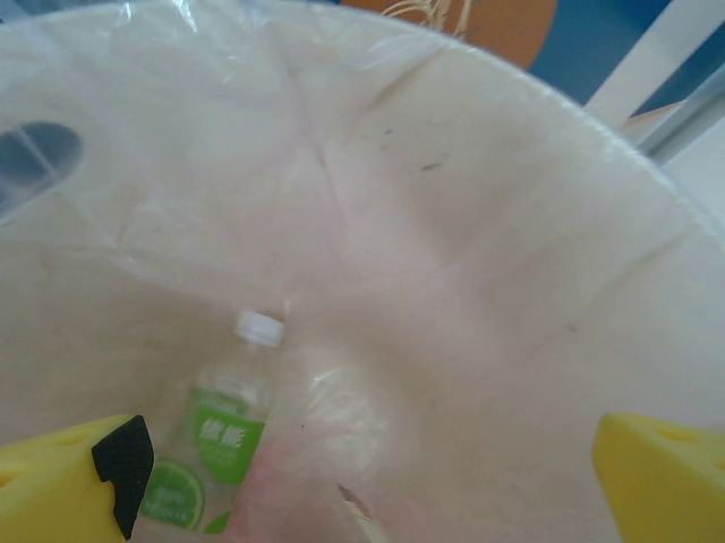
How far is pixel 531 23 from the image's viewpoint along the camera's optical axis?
229 mm

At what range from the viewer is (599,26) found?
265 millimetres

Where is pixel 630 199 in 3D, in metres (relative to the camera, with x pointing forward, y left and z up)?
(0.147, -0.089, 0.024)

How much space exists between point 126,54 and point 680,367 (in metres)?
0.206

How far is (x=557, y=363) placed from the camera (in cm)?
19.7

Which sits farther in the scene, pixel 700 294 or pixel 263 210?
pixel 263 210

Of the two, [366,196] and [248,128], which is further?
[366,196]

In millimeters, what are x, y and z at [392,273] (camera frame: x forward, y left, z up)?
(225, -15, -1)

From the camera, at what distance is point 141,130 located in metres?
0.143

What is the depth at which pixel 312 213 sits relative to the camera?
0.624 ft

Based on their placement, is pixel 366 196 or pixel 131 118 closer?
pixel 131 118

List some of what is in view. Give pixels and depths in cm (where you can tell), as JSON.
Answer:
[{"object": "green-labelled bottle", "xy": [222, 445]}, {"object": "bin", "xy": [486, 215], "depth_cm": 18.0}]

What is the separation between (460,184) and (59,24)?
5.25 inches

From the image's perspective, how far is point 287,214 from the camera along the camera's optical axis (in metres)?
0.188

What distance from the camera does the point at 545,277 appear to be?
18.5 cm

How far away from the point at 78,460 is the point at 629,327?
0.176m

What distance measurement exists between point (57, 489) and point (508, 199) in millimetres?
157

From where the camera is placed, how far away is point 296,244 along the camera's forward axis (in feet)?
0.682
